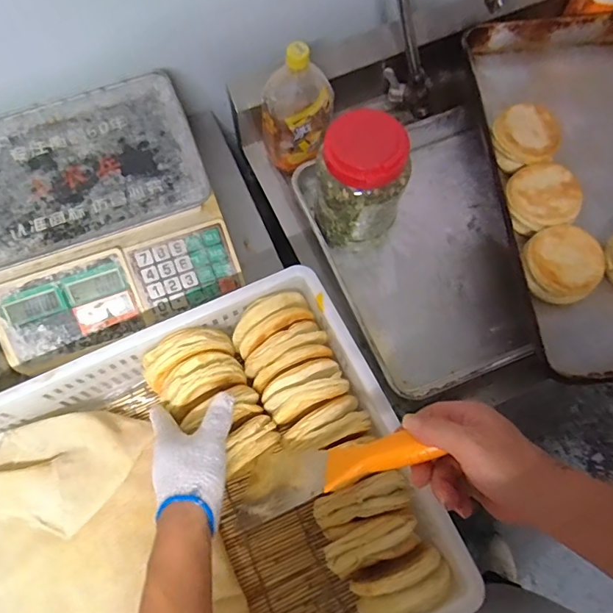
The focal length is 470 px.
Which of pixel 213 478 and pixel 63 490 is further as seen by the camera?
pixel 63 490

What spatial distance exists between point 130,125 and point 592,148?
719 mm

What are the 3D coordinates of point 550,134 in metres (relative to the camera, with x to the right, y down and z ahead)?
(0.368, -0.259, 0.748)

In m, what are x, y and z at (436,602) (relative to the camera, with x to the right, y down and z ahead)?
(0.131, 0.301, 0.469)

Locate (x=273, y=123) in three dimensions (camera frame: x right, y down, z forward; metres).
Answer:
(-0.052, -0.276, 0.727)

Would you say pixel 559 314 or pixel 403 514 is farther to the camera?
pixel 559 314

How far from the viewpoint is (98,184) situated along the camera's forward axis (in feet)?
2.110

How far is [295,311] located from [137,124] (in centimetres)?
36.6

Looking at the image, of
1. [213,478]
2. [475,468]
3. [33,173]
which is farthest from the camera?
[33,173]

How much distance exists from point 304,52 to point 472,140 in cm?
35.4

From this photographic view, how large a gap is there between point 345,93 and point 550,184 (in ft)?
1.295

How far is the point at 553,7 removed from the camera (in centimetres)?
92.6

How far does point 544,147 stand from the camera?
2.394 feet

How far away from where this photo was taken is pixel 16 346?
0.615 metres

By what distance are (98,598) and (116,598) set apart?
0.021 m

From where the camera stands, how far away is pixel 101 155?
0.663 metres

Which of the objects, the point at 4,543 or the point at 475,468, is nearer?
the point at 475,468

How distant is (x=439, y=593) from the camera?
473mm

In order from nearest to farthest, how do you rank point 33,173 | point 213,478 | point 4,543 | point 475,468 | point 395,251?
point 475,468 → point 213,478 → point 4,543 → point 33,173 → point 395,251

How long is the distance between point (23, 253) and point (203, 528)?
0.430 metres

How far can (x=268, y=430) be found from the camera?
1.723ft

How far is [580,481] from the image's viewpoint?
1.171 feet

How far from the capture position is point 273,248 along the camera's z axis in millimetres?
733
